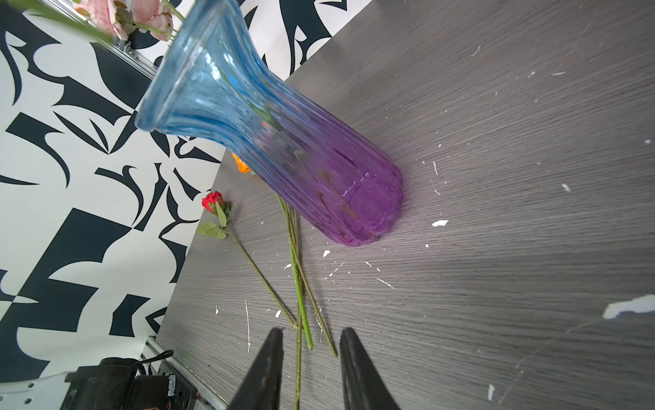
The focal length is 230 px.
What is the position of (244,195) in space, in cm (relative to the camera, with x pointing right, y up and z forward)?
(-17.1, 2.9, 56.6)

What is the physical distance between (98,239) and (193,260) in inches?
10.23

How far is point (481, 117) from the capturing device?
219 millimetres

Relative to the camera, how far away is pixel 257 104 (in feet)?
0.496

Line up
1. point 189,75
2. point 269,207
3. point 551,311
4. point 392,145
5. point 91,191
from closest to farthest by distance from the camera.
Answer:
1. point 189,75
2. point 551,311
3. point 392,145
4. point 269,207
5. point 91,191

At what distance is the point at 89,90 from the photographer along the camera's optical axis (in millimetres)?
664

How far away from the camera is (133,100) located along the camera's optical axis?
2.430 feet

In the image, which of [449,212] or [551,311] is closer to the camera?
[551,311]

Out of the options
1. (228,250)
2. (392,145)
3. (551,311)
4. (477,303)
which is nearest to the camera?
(551,311)

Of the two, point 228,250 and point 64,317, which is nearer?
point 228,250

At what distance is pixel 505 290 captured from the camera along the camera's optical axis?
0.522 ft

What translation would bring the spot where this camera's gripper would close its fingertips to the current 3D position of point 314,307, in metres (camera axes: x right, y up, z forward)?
(0.001, -0.059, 0.177)

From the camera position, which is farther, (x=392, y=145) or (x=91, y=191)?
(x=91, y=191)

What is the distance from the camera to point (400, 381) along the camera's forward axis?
0.599 feet

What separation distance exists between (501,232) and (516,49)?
176 mm

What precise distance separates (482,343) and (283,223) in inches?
11.76

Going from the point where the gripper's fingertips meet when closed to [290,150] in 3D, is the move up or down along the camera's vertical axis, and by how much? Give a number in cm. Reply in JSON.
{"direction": "up", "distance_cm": 9.1}

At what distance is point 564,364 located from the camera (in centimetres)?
13.0

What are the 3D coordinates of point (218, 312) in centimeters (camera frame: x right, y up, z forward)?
(-18.0, -18.5, 43.6)

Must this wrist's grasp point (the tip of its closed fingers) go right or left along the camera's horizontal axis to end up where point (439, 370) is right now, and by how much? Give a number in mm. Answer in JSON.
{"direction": "right", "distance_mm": 94}

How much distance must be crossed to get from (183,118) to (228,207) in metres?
0.508

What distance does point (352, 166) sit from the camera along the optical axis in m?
0.191

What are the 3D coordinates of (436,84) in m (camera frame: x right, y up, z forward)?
(0.147, 0.138, 0.273)

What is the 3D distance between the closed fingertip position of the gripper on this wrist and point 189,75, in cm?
13.2

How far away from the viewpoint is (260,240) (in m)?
0.431

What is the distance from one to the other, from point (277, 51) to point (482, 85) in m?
0.598

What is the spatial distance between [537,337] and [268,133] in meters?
0.211
